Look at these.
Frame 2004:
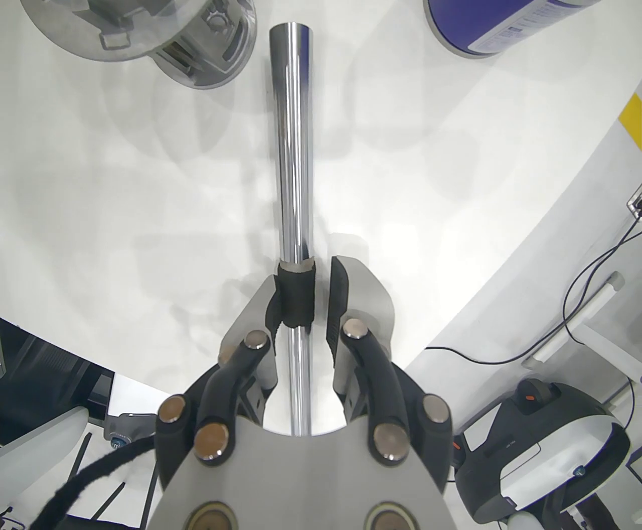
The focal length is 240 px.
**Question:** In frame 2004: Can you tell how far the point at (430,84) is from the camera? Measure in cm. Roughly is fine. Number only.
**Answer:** 10

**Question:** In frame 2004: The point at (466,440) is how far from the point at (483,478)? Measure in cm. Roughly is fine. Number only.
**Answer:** 15

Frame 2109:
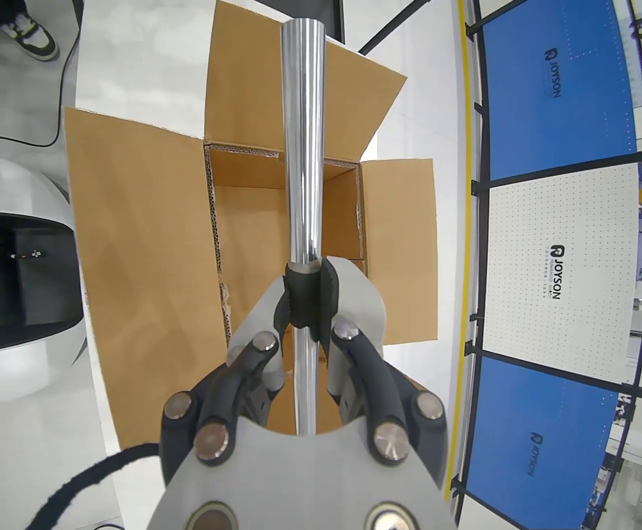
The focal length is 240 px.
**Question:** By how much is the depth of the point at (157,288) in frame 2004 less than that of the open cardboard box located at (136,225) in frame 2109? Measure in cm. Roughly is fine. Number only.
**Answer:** 8

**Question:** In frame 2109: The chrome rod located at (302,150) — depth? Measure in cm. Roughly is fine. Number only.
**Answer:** 10

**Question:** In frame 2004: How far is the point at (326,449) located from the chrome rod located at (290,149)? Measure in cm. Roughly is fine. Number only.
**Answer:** 10

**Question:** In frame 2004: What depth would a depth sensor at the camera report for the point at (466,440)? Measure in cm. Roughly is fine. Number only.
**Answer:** 106

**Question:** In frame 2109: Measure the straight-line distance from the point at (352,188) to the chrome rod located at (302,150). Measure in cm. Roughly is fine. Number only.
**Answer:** 31

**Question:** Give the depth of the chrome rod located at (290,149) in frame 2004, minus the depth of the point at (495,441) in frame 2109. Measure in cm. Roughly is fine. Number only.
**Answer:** -193

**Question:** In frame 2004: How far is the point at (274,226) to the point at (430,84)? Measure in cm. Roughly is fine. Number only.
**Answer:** 10

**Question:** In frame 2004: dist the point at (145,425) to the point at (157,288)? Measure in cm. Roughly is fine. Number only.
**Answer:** 66

